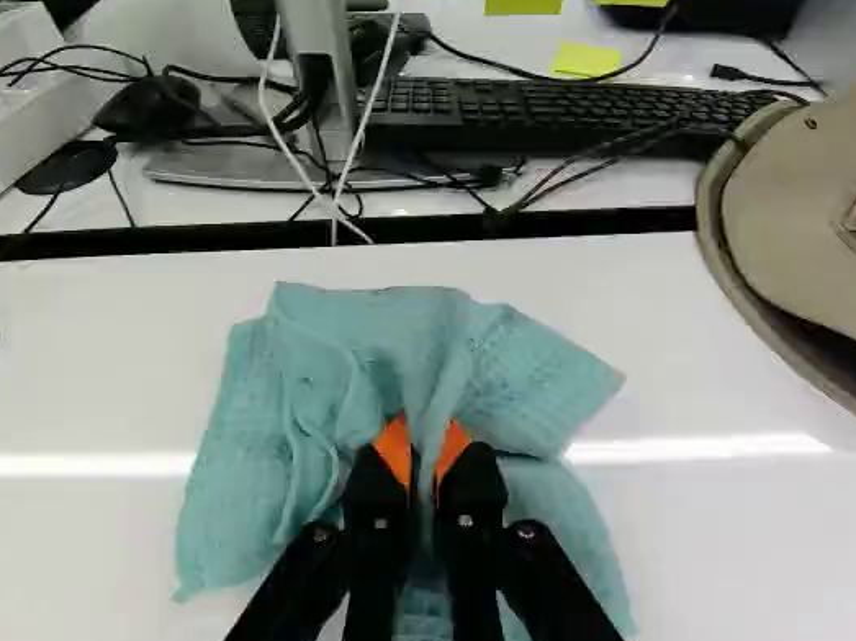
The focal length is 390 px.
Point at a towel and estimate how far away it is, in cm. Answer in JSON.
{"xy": [323, 368], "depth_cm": 19.4}
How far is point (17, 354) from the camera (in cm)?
24.4
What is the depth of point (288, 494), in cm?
17.3
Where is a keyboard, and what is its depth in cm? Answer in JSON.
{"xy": [464, 115], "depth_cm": 33.7}
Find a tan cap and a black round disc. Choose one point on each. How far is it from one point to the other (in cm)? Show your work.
Tan cap: at (814, 213), depth ≈ 29.3 cm
Black round disc: at (74, 164), depth ≈ 35.2 cm
Offset in the image plane ≈ 62.7 cm
Depth offset = 35.2 - 29.3 = 5.9 cm
Straight-line distance = √(offset in the image plane² + depth offset²) = √(62.7² + 5.9²) = 63.0 cm
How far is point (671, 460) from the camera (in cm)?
21.0
